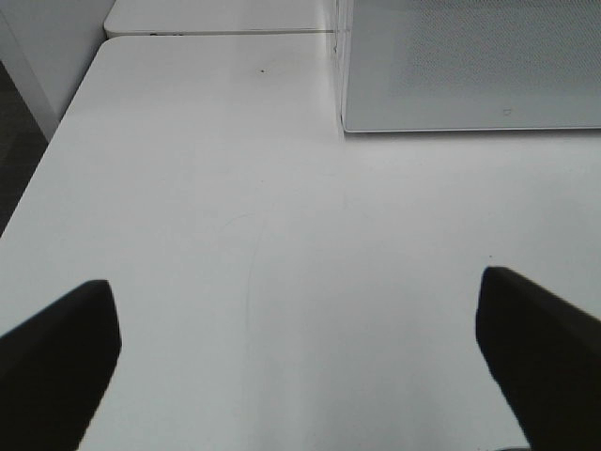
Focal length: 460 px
Can you tell how far the microwave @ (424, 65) is from the camera? I need it in mm.
It's 467 mm away.
How far laterally do the gripper fingers have to travel to be aligned with the microwave? I need it in mm.
For the microwave: 132 mm right.
